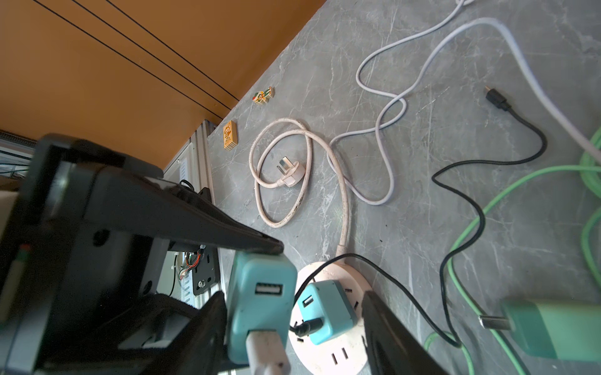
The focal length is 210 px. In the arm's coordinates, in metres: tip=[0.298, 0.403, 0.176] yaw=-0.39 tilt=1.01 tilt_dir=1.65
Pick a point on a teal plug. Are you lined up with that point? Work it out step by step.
Teal plug: pixel (541, 326)
Going straight down, the gripper lands at: (295, 302)
Offset right in the picture ≈ 0.096 m
Offset up in the picture ≈ -0.013 m
Picture right, in the arm's axes = (cos(yaw), sin(yaw)) = (cos(-0.39), sin(-0.39)) = (0.925, -0.380)
Picture up, in the arm's axes = (-sin(yaw), cos(yaw)) = (0.380, 0.925)
Move = offset right * picture right + offset up * picture up = 0.096 * (0.925, -0.380) + (-0.013) * (0.380, 0.925) = (0.084, -0.049) m
New position = tip + move = (0.298, 0.403) + (0.084, -0.049) = (0.382, 0.354) m
Length of the move = sqrt(0.084^2 + (-0.049)^2) = 0.097 m
Lined up (within 0.02 m)? 0.097 >= 0.02, so no
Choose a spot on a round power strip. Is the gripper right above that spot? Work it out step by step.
Round power strip: pixel (339, 356)
Going straight down, the gripper lands at: (295, 302)
Offset right in the picture ≈ -0.045 m, ignoring height (the point only appears right of the landing spot because of the viewpoint)
Offset up in the picture ≈ -0.053 m
Picture right, in the arm's axes = (cos(yaw), sin(yaw)) = (cos(-0.39), sin(-0.39)) = (0.925, -0.380)
Picture up, in the arm's axes = (-sin(yaw), cos(yaw)) = (0.380, 0.925)
Move = offset right * picture right + offset up * picture up = -0.045 * (0.925, -0.380) + (-0.053) * (0.380, 0.925) = (-0.062, -0.032) m
New position = tip + move = (0.298, 0.403) + (-0.062, -0.032) = (0.236, 0.371) m
Length of the move = sqrt((-0.062)^2 + (-0.032)^2) = 0.070 m
Lined up (within 0.02 m)? 0.070 >= 0.02, so no
